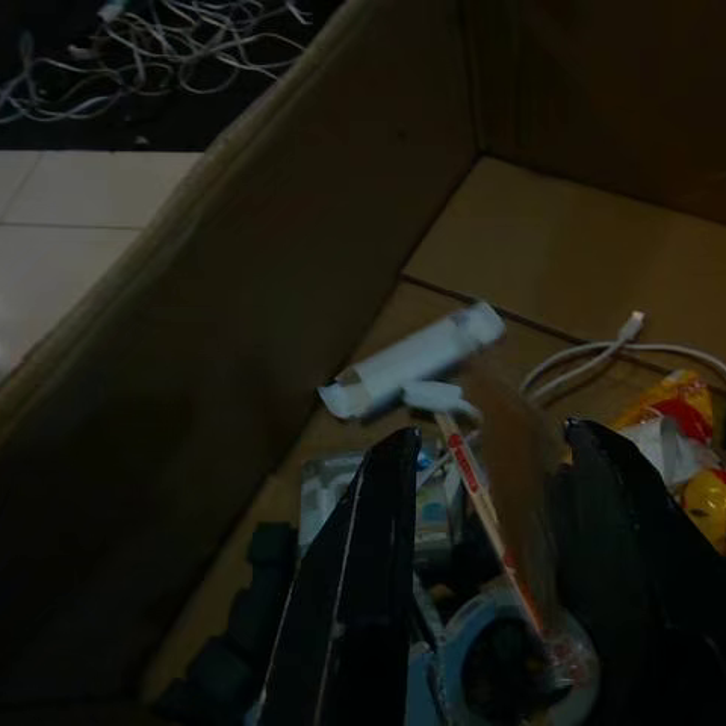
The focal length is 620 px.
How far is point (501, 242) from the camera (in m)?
0.437
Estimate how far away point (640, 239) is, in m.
0.425
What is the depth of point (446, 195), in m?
0.460
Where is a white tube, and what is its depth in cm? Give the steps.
Location: (421, 356)
Endpoints: (327, 407), (498, 315)
Apparent span = √((498 − 327)² + (407 − 315)²) = 194 px
True span ≈ 12.1 cm
Distance = focal length × true span ÷ apparent span = 620 × 12.1 ÷ 194 = 38.7 cm
